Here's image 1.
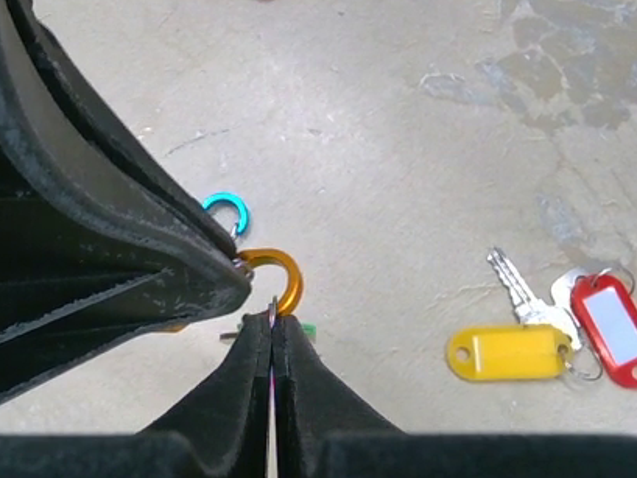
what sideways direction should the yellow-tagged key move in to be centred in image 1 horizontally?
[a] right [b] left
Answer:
b
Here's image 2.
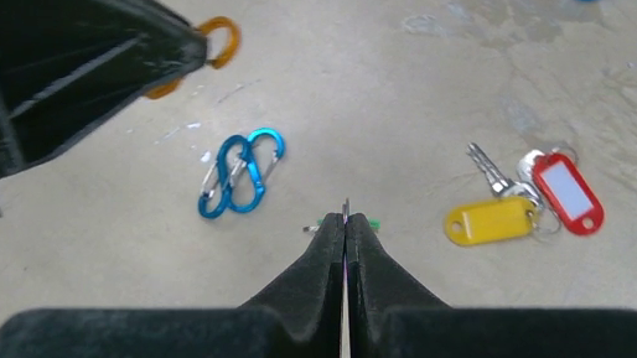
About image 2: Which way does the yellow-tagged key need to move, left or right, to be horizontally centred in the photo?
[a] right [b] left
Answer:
b
